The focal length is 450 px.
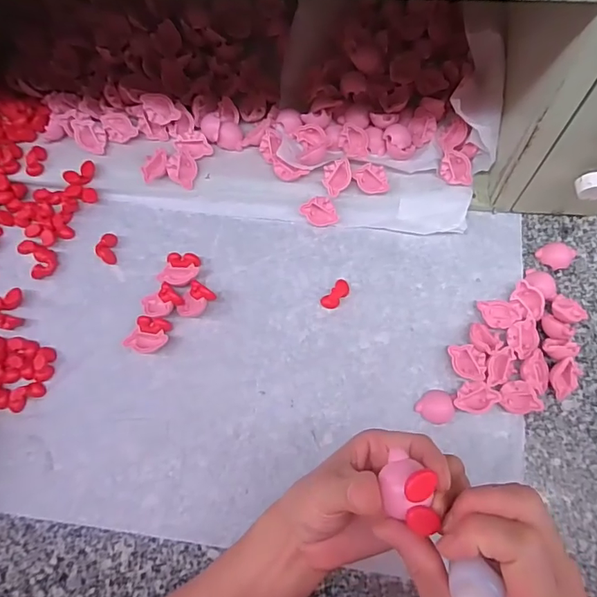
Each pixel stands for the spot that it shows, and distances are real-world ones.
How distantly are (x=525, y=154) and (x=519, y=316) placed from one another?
0.457 feet

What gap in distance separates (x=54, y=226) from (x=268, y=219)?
0.214m

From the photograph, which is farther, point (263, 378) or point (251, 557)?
point (263, 378)

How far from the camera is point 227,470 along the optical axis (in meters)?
0.386

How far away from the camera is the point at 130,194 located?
48.1cm

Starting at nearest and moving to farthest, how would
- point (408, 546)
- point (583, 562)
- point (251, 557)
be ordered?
point (408, 546) < point (251, 557) < point (583, 562)

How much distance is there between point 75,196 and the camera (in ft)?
1.572

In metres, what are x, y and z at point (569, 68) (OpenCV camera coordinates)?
(0.171, -0.144, 0.266)

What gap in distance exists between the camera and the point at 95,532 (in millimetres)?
385

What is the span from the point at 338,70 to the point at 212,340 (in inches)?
11.97

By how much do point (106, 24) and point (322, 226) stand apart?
30.9cm

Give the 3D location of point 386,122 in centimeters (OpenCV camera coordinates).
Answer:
(8.9, -17.5, 43.7)

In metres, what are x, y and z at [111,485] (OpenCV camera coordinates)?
(-0.155, 0.158, 0.393)

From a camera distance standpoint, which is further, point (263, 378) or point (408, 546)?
point (263, 378)

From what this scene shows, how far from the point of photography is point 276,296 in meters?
0.432

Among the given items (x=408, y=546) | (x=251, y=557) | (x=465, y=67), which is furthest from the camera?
(x=465, y=67)

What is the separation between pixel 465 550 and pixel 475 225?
32.4 centimetres

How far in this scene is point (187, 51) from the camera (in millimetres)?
475

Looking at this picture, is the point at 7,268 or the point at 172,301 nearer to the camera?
the point at 172,301

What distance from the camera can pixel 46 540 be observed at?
387mm

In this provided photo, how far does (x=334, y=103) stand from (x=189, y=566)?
1.429 ft

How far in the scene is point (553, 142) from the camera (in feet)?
1.077

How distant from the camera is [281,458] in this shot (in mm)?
385
